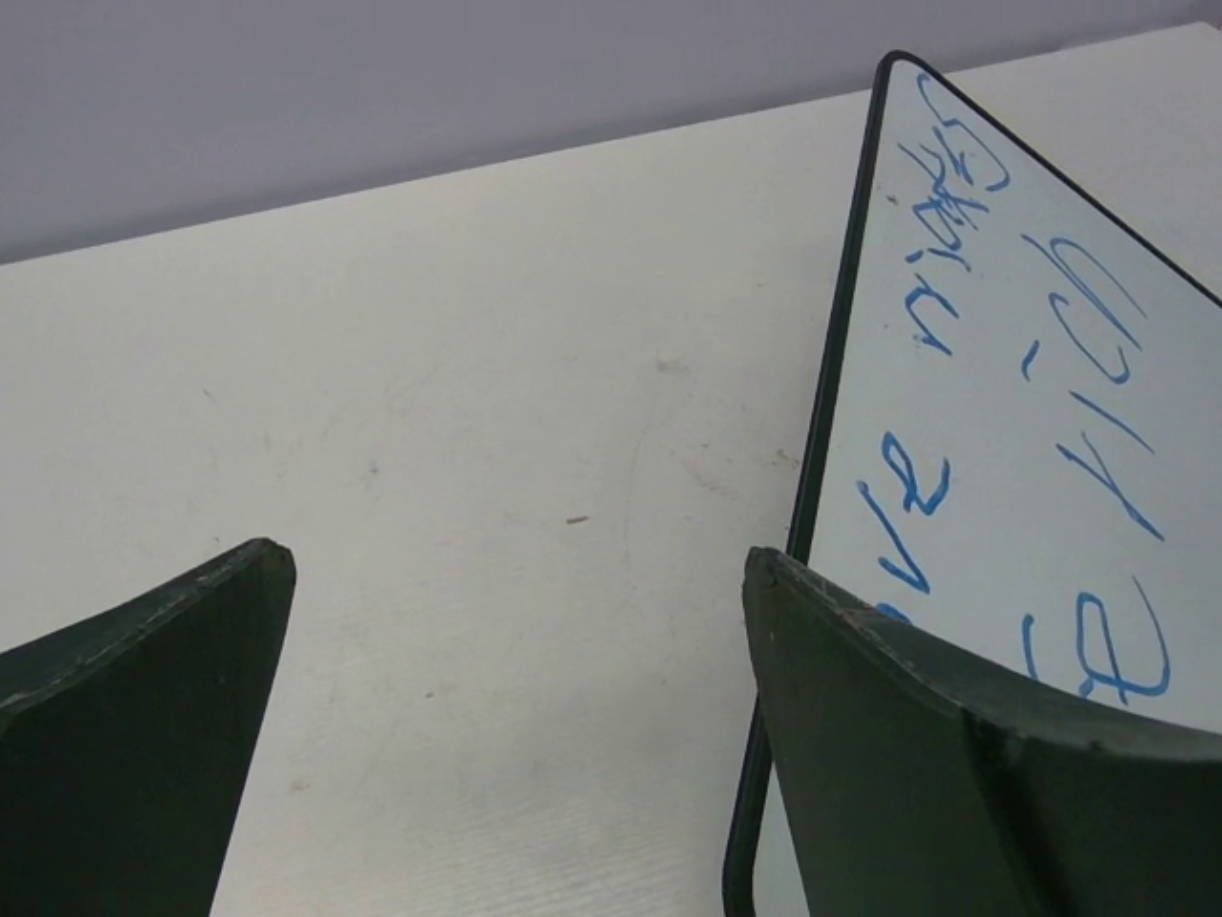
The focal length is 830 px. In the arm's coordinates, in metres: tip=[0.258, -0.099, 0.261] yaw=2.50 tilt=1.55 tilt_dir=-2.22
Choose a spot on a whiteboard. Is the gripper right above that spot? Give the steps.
Whiteboard: pixel (1064, 491)
Going straight down, the gripper lands at: (552, 879)
Error right in the picture ≈ 0.197 m
Error up in the picture ≈ 0.106 m
Picture right, in the arm's axes = (cos(yaw), sin(yaw)) = (cos(2.50), sin(2.50)) = (-0.801, 0.598)
Picture up, in the arm's axes = (-sin(yaw), cos(yaw)) = (-0.598, -0.801)
Move = error right · picture right + error up · picture up = 0.197 · (-0.801, 0.598) + 0.106 · (-0.598, -0.801) = (-0.221, 0.033) m
Target = tip + move = (0.258, -0.099) + (-0.221, 0.033) = (0.037, -0.066) m
Length of the move = √((-0.221)² + 0.033²) = 0.223 m
Lined up (within 0.02 m)? 0.223 ≥ 0.02, so no
